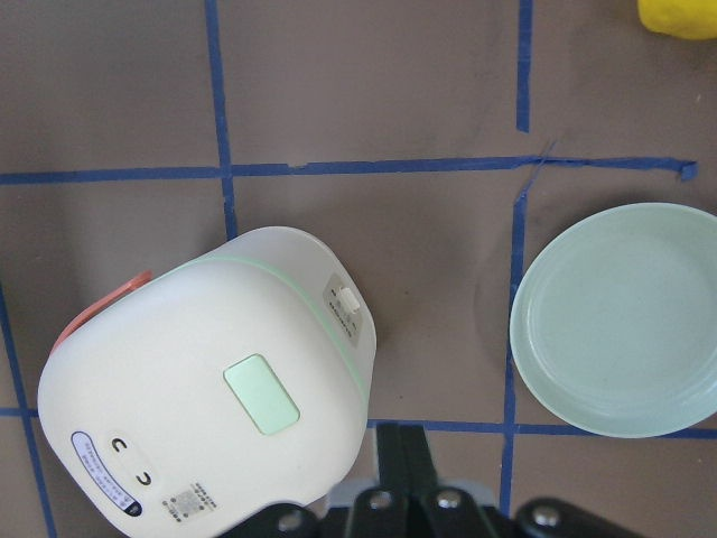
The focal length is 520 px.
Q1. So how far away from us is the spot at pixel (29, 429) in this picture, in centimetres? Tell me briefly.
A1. The z-distance from the camera to the spot at pixel (29, 429) is 53.8 centimeters.

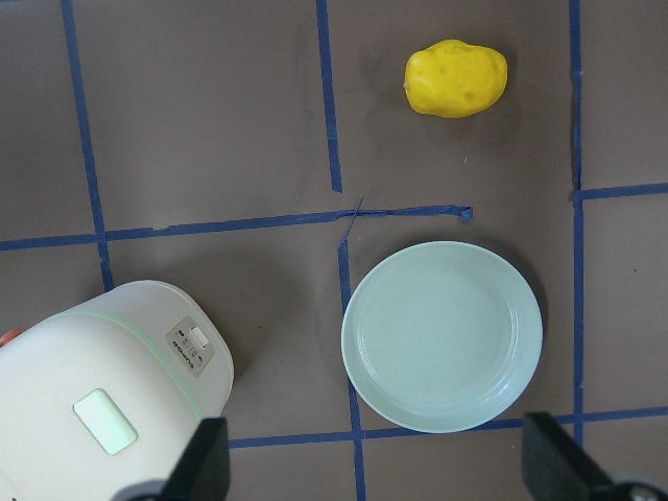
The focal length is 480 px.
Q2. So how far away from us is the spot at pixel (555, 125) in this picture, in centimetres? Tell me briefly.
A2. The z-distance from the camera to the spot at pixel (555, 125) is 47.2 centimeters.

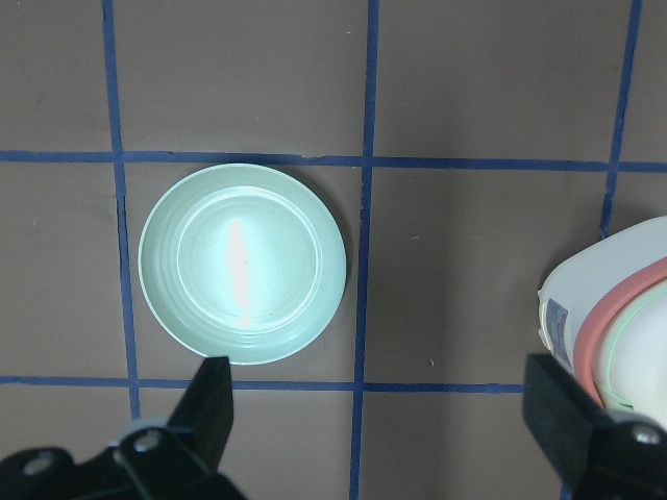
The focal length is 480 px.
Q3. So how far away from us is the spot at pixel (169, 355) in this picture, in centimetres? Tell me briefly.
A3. The z-distance from the camera to the spot at pixel (169, 355) is 50.1 centimeters.

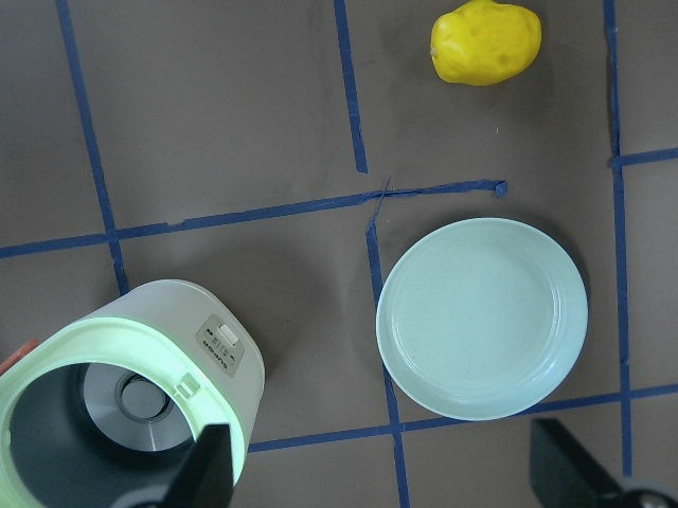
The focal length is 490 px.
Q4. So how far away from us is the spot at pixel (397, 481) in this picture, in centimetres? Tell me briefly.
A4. The z-distance from the camera to the spot at pixel (397, 481) is 52.1 centimeters.

